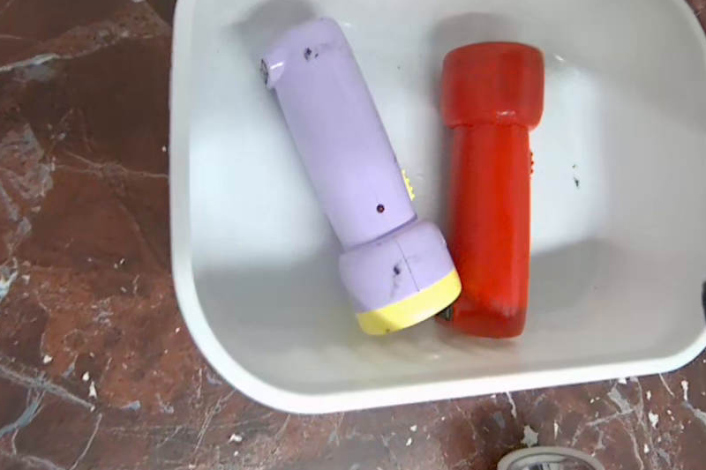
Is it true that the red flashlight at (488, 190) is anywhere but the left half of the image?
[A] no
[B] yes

[B]

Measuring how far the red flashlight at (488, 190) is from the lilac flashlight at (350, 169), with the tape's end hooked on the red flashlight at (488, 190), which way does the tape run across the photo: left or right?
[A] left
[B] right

[A]

